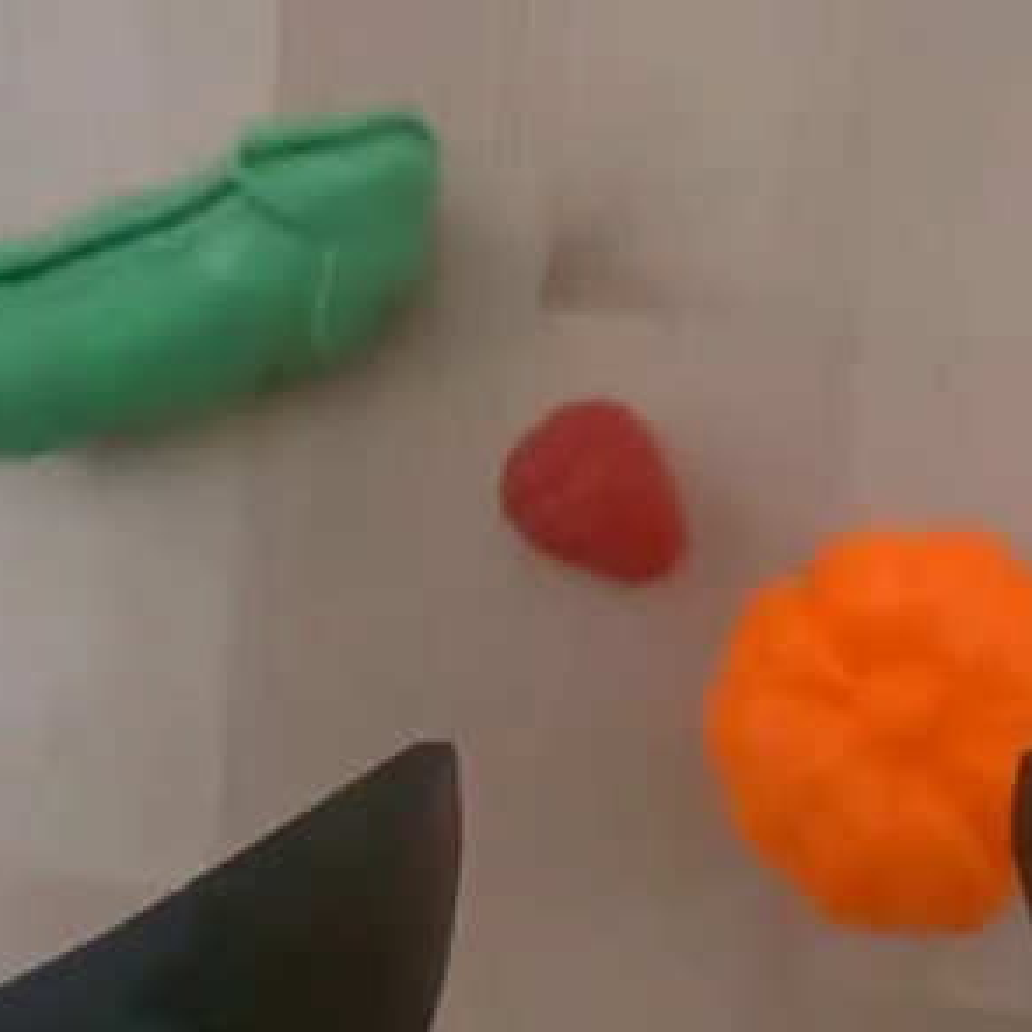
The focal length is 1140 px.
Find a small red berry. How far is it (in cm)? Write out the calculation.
Position in the image: (589, 491)
Edge pixels: (533, 428), (674, 569)
Span in pixels = √((674 - 533)² + (569 - 428)²) = 199 px
Physical span ≈ 2.9 cm
Distance = focal length × physical span / span in pixels = 1140 × 2.9 / 199 = 16.6 cm
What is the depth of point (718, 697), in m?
0.14
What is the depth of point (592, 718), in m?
0.17
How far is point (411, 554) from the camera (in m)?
0.18
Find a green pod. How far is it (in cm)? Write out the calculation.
Position in the image: (106, 281)
Edge pixels: (98, 206), (172, 417)
Span in pixels = √((172 - 98)² + (417 - 206)²) = 224 px
Physical span ≈ 3.1 cm
Distance = focal length × physical span / span in pixels = 1140 × 3.1 / 224 = 15.8 cm
